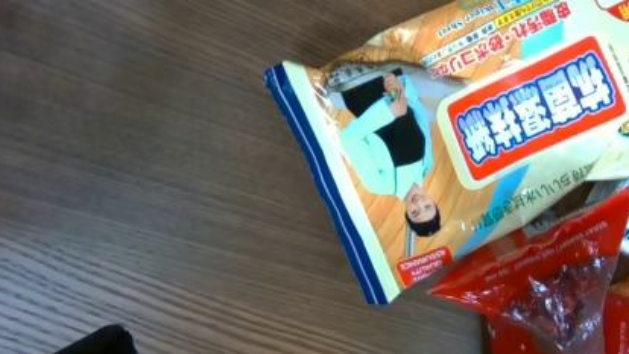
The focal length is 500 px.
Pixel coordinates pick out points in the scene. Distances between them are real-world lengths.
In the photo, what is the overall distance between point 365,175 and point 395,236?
3.6 cm

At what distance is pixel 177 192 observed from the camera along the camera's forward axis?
27.7 centimetres

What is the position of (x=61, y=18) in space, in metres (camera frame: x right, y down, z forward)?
(-0.121, -0.077, 0.257)

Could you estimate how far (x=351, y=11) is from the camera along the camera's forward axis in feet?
0.84

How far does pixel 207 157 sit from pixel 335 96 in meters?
0.09

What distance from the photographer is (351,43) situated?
260 millimetres

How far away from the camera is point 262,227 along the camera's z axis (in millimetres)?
282

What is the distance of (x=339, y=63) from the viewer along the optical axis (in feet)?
0.77

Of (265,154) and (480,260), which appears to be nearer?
(480,260)

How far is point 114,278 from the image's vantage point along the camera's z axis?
28.8cm

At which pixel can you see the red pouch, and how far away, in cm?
(556, 306), 22.6 cm

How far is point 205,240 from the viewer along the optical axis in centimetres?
28.4

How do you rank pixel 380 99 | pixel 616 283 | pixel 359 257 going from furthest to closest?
1. pixel 616 283
2. pixel 359 257
3. pixel 380 99

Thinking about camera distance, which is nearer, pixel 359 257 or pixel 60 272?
pixel 359 257

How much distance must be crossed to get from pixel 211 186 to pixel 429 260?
12.3 cm

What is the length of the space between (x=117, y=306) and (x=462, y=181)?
202mm

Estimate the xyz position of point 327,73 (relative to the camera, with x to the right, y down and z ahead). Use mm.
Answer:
(7, -47, 227)

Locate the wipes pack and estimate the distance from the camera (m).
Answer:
[506, 131], 0.238 m

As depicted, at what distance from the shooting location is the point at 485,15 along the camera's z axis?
0.756 feet
